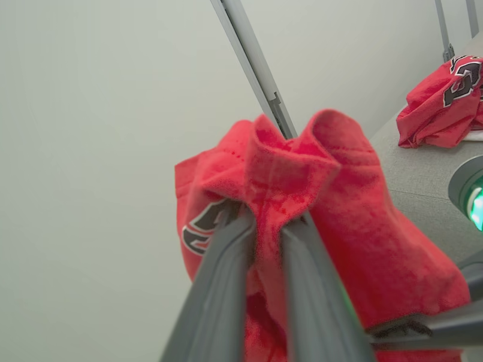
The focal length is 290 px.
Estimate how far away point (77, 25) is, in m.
0.515
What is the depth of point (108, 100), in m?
0.556
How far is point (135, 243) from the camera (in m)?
0.604
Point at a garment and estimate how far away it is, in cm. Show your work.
Location: (455, 102)
Opposite edges: (437, 69), (465, 135)
Apparent size = √((465 - 437)² + (135 - 69)²) = 72 px
True size ≈ 11.9 cm
Depth = focal length · true size / apparent size = 290 · 11.9 / 72 = 47.9 cm
